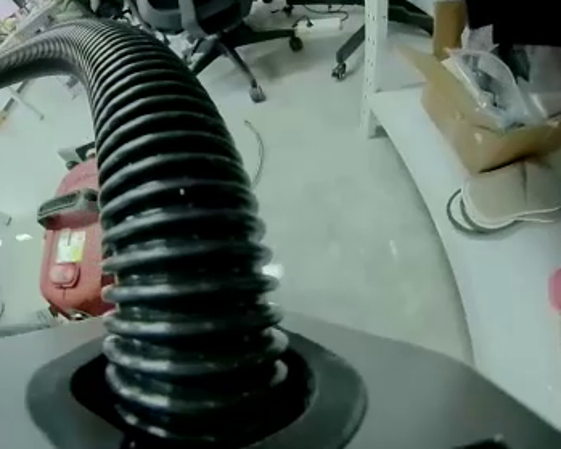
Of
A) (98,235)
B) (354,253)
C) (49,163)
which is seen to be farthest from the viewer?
(49,163)

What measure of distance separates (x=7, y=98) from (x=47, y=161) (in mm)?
3441

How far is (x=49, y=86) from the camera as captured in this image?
1852 millimetres

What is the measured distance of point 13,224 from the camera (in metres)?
0.940

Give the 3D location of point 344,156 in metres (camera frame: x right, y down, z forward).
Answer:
(0.212, -0.209, 0.789)

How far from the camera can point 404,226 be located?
68.0 cm

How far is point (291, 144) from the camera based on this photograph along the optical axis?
2.746 feet

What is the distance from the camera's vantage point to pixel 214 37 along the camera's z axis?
0.939 meters

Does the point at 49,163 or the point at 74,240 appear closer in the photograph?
the point at 74,240

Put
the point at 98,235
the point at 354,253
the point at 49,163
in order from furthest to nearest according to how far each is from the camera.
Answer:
1. the point at 49,163
2. the point at 354,253
3. the point at 98,235

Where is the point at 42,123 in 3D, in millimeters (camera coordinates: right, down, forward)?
(-2155, -904, 1416)

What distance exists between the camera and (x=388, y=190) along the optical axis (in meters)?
0.723

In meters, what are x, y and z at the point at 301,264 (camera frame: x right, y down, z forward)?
(0.057, 0.108, 0.685)

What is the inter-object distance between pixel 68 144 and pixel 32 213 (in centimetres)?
54.4

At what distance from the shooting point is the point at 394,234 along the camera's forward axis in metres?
0.677

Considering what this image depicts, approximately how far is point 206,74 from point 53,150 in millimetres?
1238

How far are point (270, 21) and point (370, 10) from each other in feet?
3.527

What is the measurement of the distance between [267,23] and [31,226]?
1860mm

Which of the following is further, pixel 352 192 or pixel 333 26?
pixel 333 26

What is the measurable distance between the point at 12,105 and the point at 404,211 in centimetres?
523.9

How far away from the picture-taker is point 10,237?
90.0 centimetres

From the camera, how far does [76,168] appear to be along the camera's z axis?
1.077 feet
